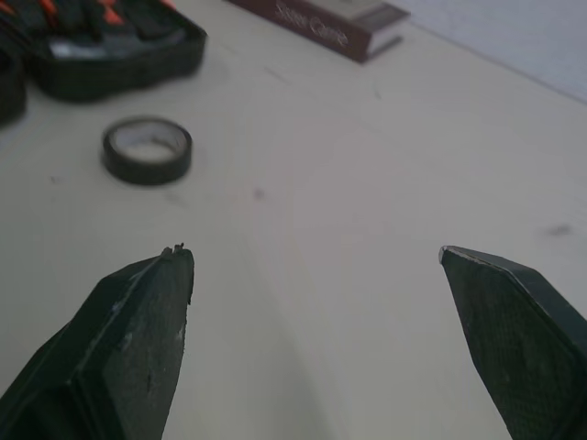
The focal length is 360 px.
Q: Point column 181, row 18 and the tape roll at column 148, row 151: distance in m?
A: Approx. 0.174 m.
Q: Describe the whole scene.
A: Two dark gripper fingers reach over a pale, slightly marked tabletop. A dark roll of tape lies on the left, with a black item with orange-red details behind it. A brown book with pale lettering sits near the far edge of the table.
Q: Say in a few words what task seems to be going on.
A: Picking up tabletop objects
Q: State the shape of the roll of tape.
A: The roll of tape is ring-shaped, with a round hole in the middle.
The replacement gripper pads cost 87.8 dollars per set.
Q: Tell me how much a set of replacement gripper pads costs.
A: A set of replacement gripper pads costs 87.8 dollars.
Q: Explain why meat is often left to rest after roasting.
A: Resting lets the juices settle back through the meat, so less is lost when it is carved.
